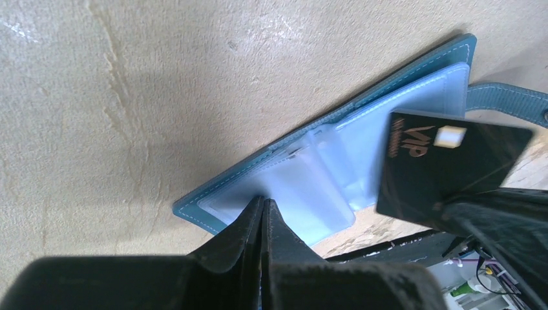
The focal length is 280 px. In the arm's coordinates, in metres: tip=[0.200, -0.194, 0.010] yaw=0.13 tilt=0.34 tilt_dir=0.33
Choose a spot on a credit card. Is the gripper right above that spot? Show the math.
Credit card: at (446, 165)
Going straight down, the gripper lands at: (259, 191)
Gap right in the image ~ 0.086 m
Gap up in the image ~ 0.025 m
Image right, in the arm's axes = (cos(yaw), sin(yaw)) = (cos(0.13), sin(0.13)) = (0.992, 0.130)
Image up, in the arm's axes = (-sin(yaw), cos(yaw)) = (-0.130, 0.992)
Move = gap right * image right + gap up * image up = 0.086 * (0.992, 0.130) + 0.025 * (-0.130, 0.992) = (0.082, 0.036) m
Target = tip + move = (0.200, -0.194) + (0.082, 0.036) = (0.282, -0.158) m
Length of the move = sqrt(0.082**2 + 0.036**2) = 0.090 m
Lined up (within 0.02 m)? 0.090 >= 0.02, so no
